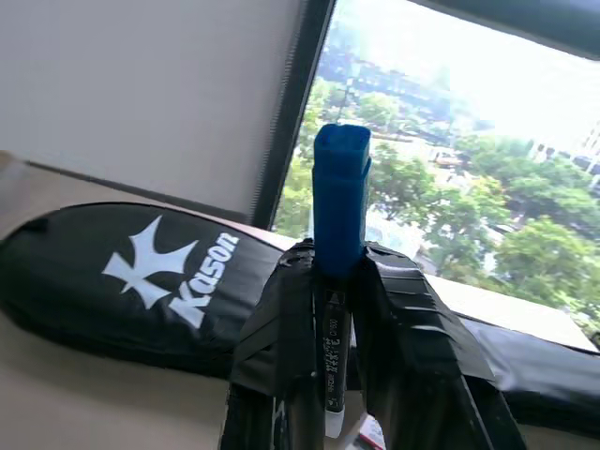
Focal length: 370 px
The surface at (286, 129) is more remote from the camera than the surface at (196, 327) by 47.2 cm.
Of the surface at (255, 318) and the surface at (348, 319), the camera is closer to the surface at (255, 318).
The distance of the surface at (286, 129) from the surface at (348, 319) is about 69.5 cm.
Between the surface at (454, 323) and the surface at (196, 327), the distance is 24.4 cm.
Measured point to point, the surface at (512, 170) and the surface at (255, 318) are 100.5 cm apart.
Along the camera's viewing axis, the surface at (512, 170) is 90.0 cm out.
